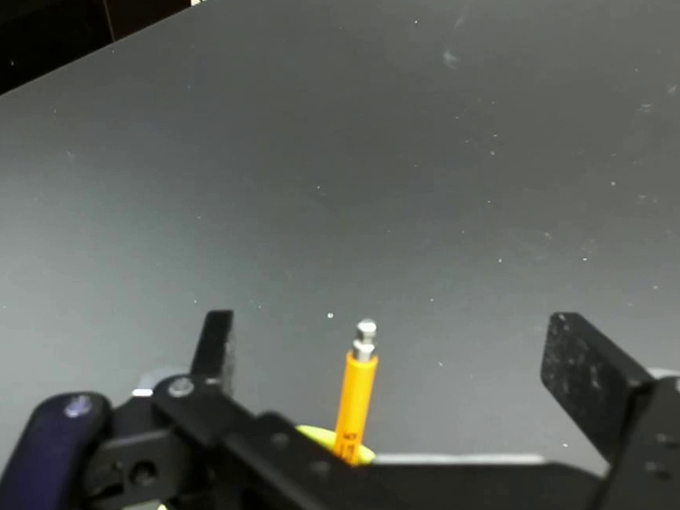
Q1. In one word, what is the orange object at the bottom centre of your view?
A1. Pencil

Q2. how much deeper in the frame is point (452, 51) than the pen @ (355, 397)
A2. approximately 23 cm

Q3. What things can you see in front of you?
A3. I can see my black gripper, an orange pen-like object with a silver tip, part of something yellow-green, and a dark grey surface.

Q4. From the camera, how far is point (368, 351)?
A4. approximately 15 cm

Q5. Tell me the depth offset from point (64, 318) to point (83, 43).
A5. approximately 24 cm

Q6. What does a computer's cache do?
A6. It keeps frequently used data close at hand so the computer can get to it more quickly.

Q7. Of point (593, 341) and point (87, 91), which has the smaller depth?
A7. point (593, 341)

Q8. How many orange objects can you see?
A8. Just one.

